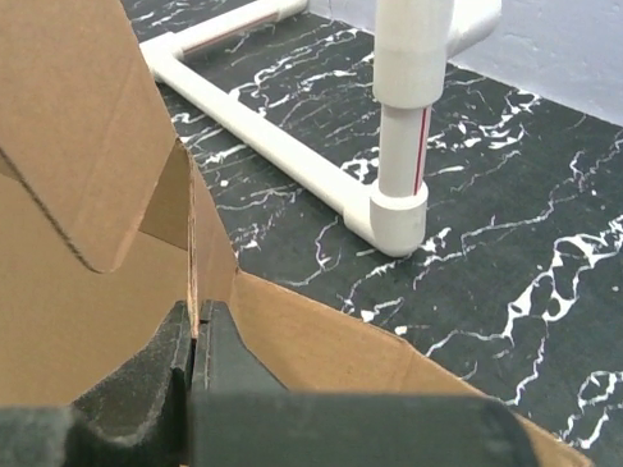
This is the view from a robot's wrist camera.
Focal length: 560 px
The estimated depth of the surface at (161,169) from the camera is 15.4 centimeters.
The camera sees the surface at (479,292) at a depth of 34.3 centimeters.
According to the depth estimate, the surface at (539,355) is 31.0 centimeters from the camera.
